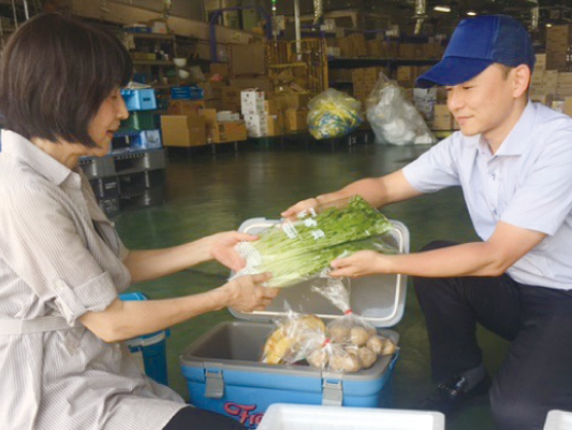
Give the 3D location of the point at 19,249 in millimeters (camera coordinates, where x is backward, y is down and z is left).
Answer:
(-1133, 68, 520)

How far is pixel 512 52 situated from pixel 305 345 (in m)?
1.02

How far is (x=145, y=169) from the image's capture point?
5.21 m

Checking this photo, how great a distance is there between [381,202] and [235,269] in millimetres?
638

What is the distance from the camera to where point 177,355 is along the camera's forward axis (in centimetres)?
249

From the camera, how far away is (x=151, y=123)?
506 centimetres

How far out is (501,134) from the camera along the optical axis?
5.66 feet

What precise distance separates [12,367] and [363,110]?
10.4 metres

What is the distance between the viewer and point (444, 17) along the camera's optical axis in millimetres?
18358

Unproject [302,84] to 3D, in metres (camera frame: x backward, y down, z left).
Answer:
(-10.39, -2.34, -0.29)

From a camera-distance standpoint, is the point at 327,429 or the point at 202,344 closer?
the point at 327,429

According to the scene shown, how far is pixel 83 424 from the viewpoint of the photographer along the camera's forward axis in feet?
4.02

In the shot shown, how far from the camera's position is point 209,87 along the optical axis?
11.0 meters

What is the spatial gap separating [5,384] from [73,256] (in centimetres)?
32

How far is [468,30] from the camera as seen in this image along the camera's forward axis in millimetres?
1630

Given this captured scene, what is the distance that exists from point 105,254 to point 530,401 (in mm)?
1146

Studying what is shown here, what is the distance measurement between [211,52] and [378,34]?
3783 millimetres

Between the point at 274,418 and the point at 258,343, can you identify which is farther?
the point at 258,343

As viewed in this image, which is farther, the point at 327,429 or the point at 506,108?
the point at 506,108

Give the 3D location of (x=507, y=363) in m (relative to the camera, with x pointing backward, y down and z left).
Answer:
(-1.64, 0.42, -0.63)

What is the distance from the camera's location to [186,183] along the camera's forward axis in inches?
258

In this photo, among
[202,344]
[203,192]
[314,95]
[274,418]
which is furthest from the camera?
[314,95]

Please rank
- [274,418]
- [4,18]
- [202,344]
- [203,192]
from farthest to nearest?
[4,18]
[203,192]
[202,344]
[274,418]
